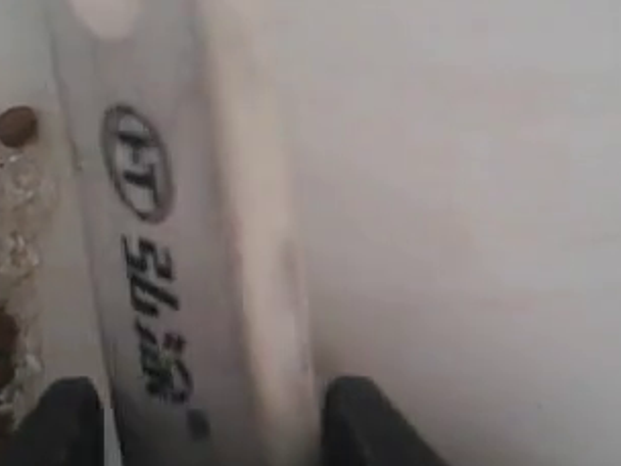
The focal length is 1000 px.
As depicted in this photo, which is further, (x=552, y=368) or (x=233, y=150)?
(x=552, y=368)

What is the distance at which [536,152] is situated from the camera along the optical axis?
0.395ft

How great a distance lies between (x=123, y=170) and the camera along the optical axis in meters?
0.10

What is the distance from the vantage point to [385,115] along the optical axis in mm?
132

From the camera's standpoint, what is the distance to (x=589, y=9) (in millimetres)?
115

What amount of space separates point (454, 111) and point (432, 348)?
3.0cm

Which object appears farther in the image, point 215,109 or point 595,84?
point 595,84

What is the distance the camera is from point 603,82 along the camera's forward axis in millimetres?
115

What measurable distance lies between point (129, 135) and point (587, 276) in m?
0.06

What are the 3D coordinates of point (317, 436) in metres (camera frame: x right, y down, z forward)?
(0.001, 0.022, 0.111)

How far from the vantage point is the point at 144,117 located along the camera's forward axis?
0.316 ft

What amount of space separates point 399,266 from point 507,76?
28 mm

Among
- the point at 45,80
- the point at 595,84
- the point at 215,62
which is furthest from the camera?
the point at 45,80

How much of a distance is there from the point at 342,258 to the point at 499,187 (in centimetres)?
2.5

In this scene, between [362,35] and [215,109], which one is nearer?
[215,109]

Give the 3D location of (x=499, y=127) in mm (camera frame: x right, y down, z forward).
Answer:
(22, -13, 123)

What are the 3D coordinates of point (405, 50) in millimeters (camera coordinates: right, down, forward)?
(12, -23, 130)

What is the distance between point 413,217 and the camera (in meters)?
0.13

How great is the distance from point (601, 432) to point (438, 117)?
41mm

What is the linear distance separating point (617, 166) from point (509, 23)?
21mm

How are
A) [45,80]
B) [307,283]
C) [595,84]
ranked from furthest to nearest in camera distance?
1. [45,80]
2. [307,283]
3. [595,84]

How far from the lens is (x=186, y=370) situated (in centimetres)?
10.4

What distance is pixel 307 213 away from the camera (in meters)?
0.14
